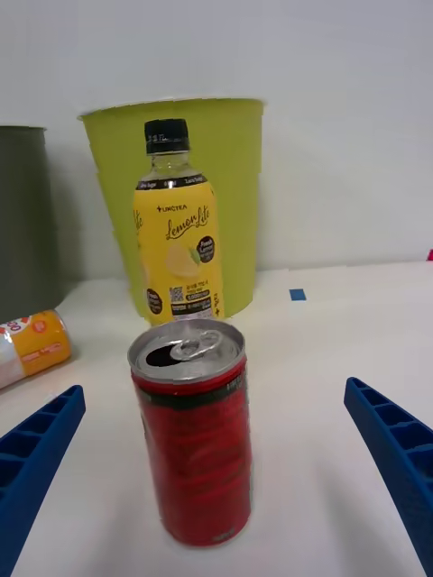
From the camera's point of view, is the short red can at (192, 433) more than 0.29 m away? True or false?
=> False.
Which is the closer of the two, the yellow bottle at (176, 244) or point (21, 314)?
=> yellow bottle at (176, 244)
Is the gray bin at (23, 226) nearer to the camera than the light green bin at (226, 190), or the other way round?
=> light green bin
how about point (209, 334), is it farther than 0.3 m from the camera
True or false?
=> False.
The orange-and-white can at (28, 347): less than 0.1 m from camera? True or false?
=> False.
Can you estimate how far the gray bin at (23, 226) is from the yellow bottle at (176, 244), in metres? Number only.
=> 0.266
Please tell me the depth of point (41, 192) as seen from the camera. [metres] Number only.
=> 0.435
Estimate depth: point (203, 210). [metres] Number only.
=> 0.248
